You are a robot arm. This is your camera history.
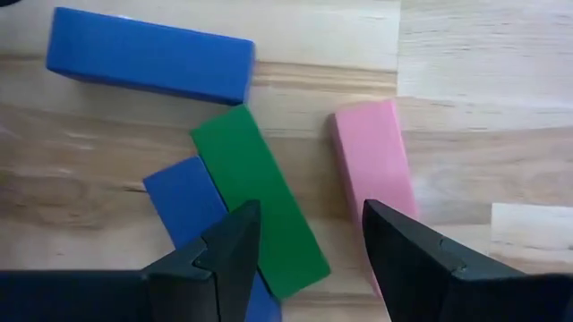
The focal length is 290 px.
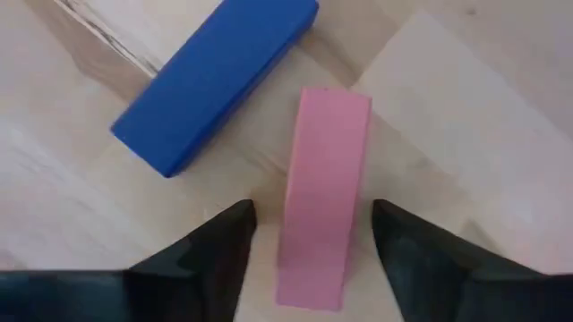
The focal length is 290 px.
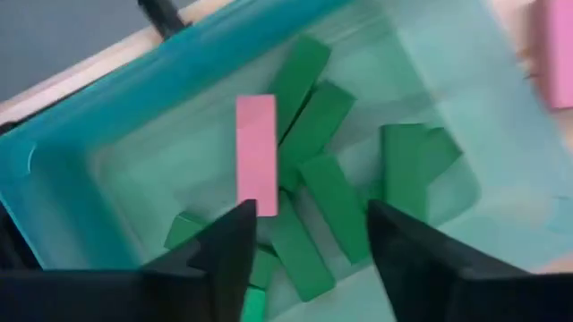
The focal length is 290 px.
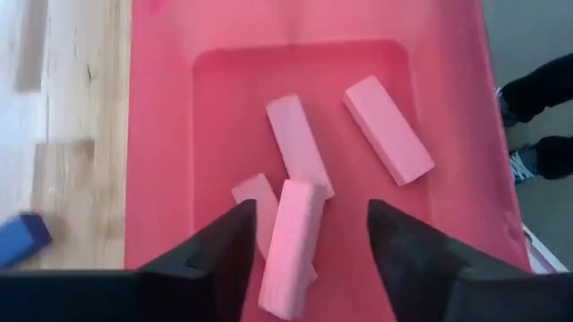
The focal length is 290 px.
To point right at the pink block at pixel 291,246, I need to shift one centimetre to the left and five centimetres down.
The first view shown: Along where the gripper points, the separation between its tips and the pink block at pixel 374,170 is one centimetre.
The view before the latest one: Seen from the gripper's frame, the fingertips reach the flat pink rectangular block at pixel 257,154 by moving three centimetres to the left, zero centimetres up and six centimetres forward.
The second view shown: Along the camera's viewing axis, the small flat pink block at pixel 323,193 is nine centimetres out.
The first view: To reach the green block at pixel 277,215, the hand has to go left.
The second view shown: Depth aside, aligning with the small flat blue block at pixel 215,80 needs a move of three centimetres to the left and five centimetres up.
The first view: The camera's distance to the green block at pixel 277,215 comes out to eleven centimetres.
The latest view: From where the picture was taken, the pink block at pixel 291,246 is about eighteen centimetres away.
